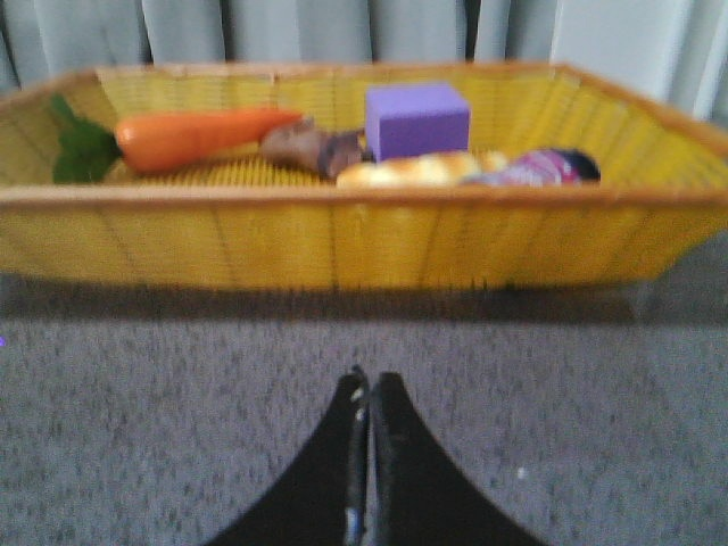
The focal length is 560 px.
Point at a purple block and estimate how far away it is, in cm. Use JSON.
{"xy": [423, 118], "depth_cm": 34.4}
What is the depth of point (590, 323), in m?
0.26
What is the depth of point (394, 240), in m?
0.23
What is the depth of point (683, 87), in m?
0.60
